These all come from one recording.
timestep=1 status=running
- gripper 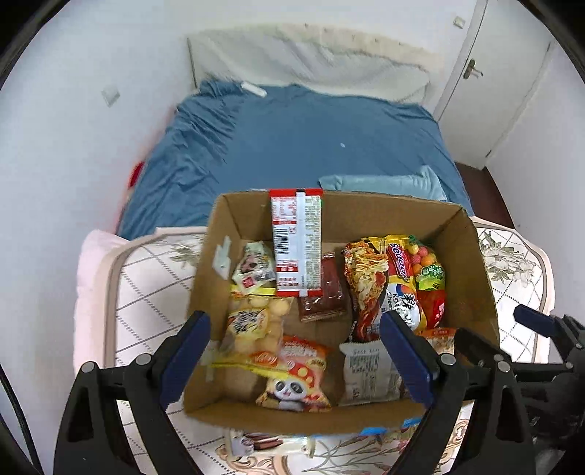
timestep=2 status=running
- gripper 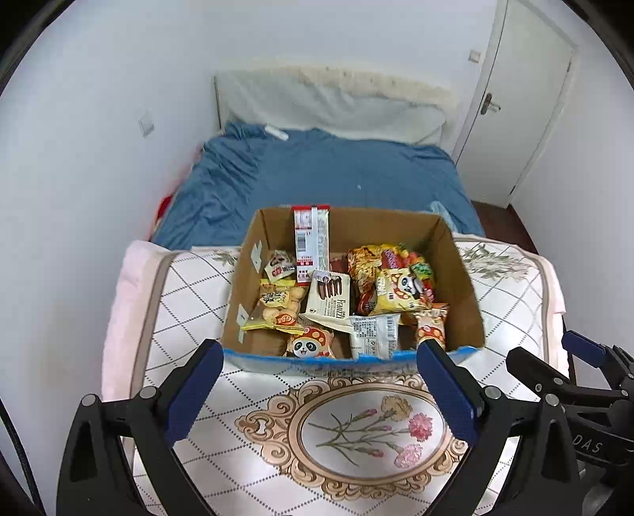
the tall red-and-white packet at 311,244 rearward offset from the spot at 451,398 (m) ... 0.337
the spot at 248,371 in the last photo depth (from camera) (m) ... 0.333
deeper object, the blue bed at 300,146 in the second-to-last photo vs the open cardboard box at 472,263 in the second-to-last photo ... blue bed
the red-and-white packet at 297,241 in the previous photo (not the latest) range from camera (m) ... 0.270
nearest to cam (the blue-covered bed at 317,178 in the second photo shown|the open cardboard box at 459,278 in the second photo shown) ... open cardboard box
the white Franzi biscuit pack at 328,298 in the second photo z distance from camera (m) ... 0.359
